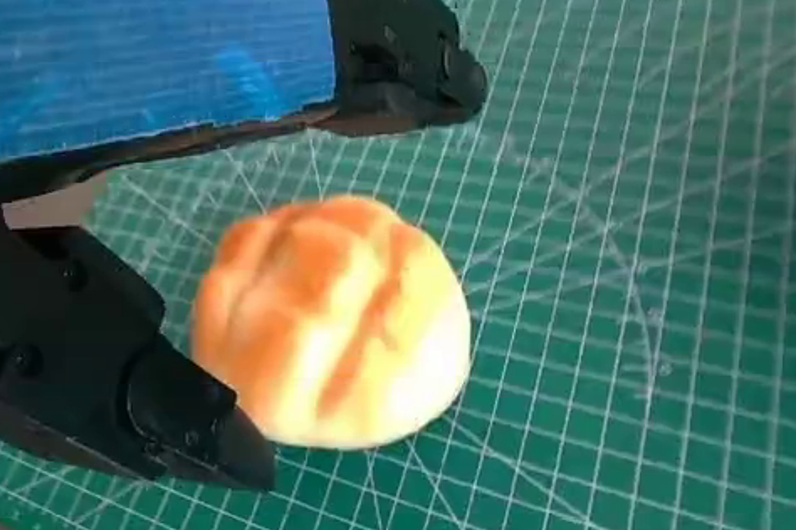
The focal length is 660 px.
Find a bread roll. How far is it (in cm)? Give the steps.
Pixel: (335, 319)
Edges: (192, 322), (469, 322)
Apparent size = 469 - 192 = 277 px
True size ≈ 7.6 cm
Depth = focal length · true size / apparent size = 660 · 7.6 / 277 = 18.1 cm
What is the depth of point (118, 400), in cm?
8.6
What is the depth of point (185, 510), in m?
0.194
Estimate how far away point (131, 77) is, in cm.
6.4
